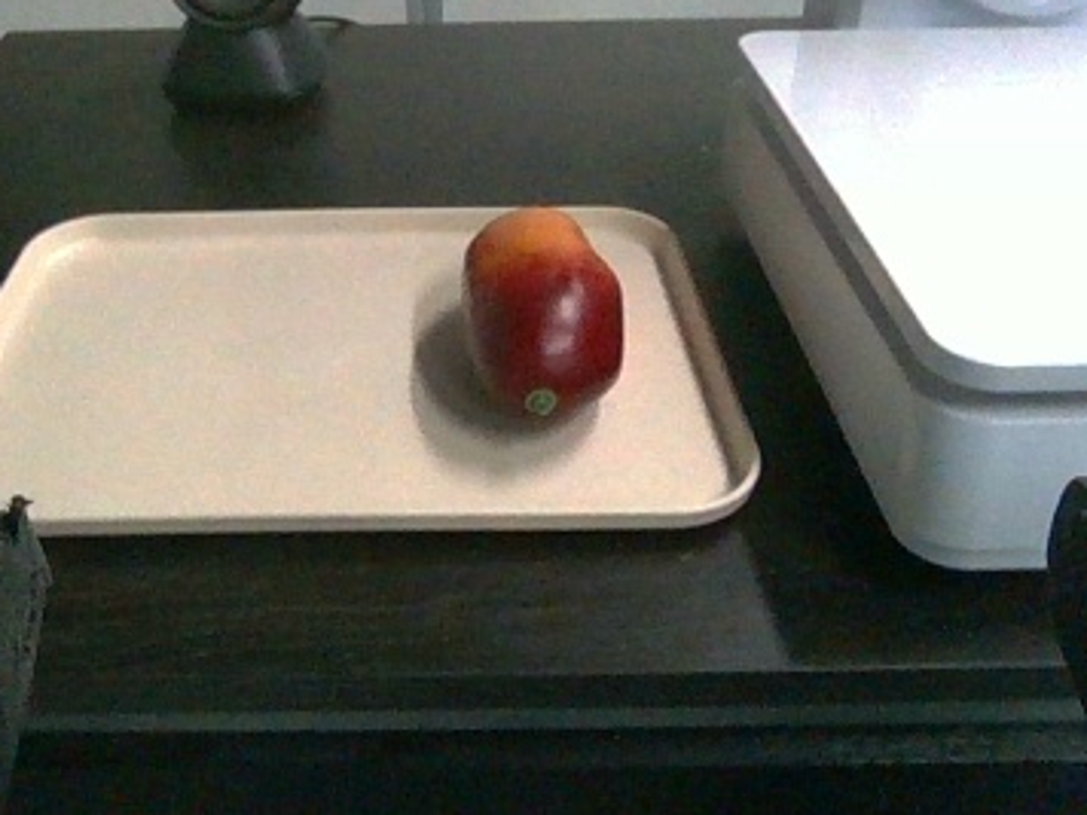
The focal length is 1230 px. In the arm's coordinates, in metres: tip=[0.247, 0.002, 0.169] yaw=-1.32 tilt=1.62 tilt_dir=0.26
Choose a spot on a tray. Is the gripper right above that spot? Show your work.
Tray: pixel (212, 370)
Spot straight below the gripper: below the picture
Error right in the picture ≈ -0.099 m
Error up in the picture ≈ 0.346 m
Picture right, in the arm's axes = (cos(yaw), sin(yaw)) = (cos(-1.32), sin(-1.32)) = (0.248, -0.969)
Picture up, in the arm's axes = (-sin(yaw), cos(yaw)) = (0.969, 0.248)
Move = error right × picture right + error up × picture up = -0.099 × (0.248, -0.969) + 0.346 × (0.969, 0.248) = (0.311, 0.182) m
Goal = tip + move = (0.247, 0.002) + (0.311, 0.182) = (0.558, 0.184) m
Distance to move = √(0.311² + 0.182²) = 0.360 m
Lined up (within 0.02 m)? 0.360 ≥ 0.02, so no
